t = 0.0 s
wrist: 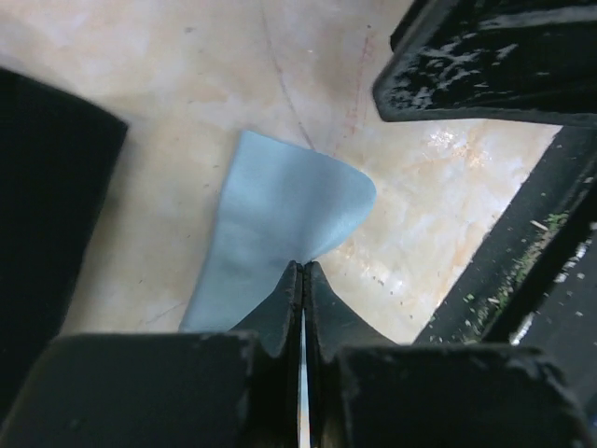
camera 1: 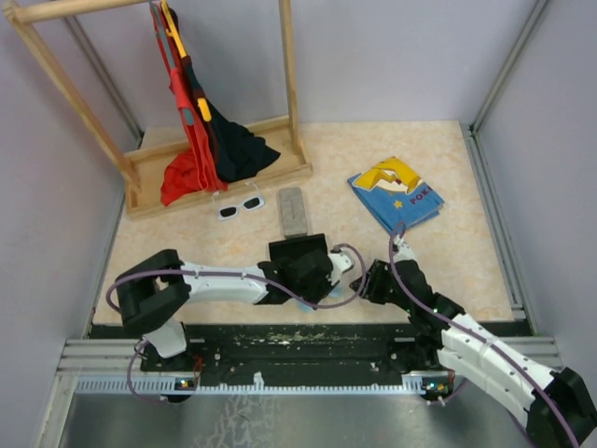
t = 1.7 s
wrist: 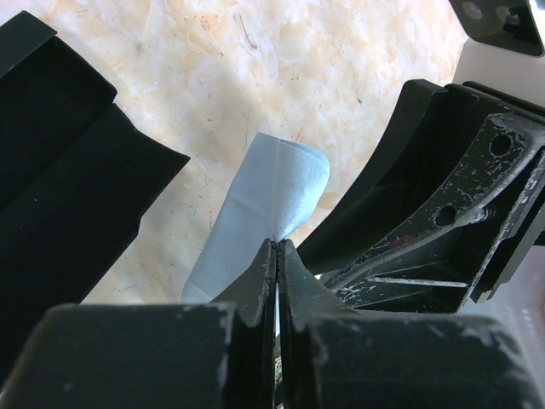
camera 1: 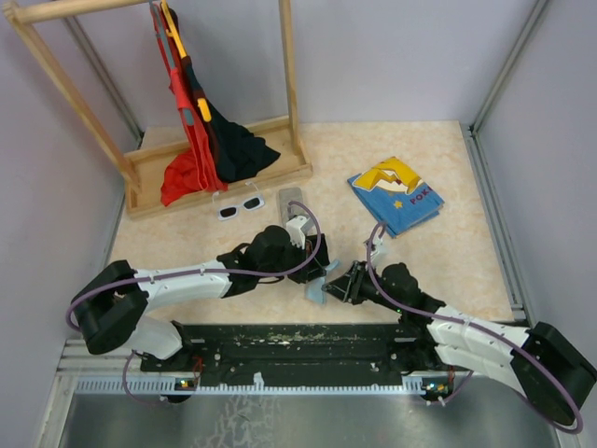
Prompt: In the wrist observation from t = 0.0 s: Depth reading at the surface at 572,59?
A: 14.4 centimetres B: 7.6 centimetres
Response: B: 7.6 centimetres

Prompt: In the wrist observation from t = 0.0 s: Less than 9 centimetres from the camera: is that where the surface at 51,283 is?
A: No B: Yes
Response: A: No

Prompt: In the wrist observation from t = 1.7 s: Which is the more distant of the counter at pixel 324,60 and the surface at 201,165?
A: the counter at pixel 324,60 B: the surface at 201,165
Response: A: the counter at pixel 324,60

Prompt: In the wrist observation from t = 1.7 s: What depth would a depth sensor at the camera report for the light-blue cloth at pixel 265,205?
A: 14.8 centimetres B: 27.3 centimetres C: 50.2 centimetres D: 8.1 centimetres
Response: A: 14.8 centimetres

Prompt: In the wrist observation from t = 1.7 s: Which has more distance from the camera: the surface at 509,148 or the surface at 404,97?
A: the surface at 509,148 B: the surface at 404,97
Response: B: the surface at 404,97

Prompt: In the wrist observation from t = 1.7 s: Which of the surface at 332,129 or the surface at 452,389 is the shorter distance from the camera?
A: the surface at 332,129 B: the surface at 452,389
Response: B: the surface at 452,389

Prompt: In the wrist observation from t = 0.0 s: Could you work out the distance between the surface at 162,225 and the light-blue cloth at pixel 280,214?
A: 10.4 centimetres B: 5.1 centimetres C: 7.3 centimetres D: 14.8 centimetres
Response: B: 5.1 centimetres

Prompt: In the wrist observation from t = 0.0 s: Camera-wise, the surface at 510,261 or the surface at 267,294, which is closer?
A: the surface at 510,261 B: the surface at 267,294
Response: B: the surface at 267,294

